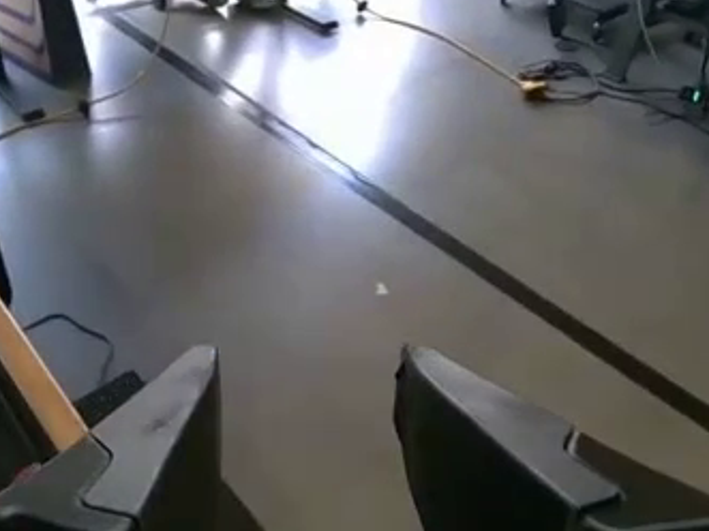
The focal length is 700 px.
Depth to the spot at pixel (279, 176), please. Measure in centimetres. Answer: Approx. 224.0 centimetres
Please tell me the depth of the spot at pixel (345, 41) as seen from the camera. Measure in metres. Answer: Approx. 3.060 metres
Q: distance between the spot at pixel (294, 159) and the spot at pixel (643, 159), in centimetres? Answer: Approx. 118.0 centimetres
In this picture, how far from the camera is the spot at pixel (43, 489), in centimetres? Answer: Approx. 5.9 centimetres
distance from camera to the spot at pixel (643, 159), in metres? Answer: Approx. 2.509 metres
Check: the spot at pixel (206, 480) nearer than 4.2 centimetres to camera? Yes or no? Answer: No
